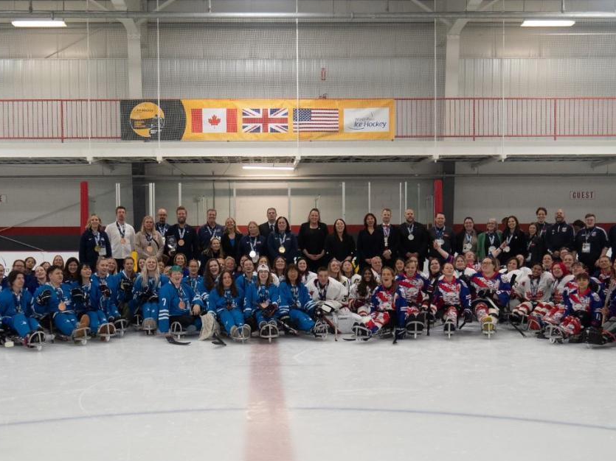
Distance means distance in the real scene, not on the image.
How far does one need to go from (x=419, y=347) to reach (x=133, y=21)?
12860mm

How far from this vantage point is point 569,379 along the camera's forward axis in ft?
23.5

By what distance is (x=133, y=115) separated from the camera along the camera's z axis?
16.7m

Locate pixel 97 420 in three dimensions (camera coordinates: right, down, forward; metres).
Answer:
(-1.80, 1.63, 5.58)

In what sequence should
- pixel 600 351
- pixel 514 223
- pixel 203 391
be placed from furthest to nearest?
pixel 514 223, pixel 600 351, pixel 203 391

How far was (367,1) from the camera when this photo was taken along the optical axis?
1992 centimetres

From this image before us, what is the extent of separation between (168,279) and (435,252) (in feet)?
17.9

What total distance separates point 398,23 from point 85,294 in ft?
45.1

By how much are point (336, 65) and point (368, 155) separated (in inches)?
161

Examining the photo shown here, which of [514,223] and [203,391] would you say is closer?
[203,391]

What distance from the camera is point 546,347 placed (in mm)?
9007

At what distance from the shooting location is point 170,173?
19744 millimetres

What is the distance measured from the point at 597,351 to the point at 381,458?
16.6ft

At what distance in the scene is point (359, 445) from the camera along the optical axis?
5029 mm

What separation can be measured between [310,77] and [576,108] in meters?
7.85

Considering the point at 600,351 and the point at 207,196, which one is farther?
the point at 207,196

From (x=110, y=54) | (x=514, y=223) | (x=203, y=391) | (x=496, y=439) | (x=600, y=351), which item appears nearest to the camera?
(x=496, y=439)

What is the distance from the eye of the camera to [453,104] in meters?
19.1

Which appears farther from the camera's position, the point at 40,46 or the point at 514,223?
the point at 40,46

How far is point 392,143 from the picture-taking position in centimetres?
1698

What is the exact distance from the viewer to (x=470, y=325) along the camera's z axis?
11.0 m

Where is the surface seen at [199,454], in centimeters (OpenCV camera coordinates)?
(-79, 164, 480)

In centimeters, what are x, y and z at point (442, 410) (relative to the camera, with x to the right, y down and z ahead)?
(120, 161, 595)
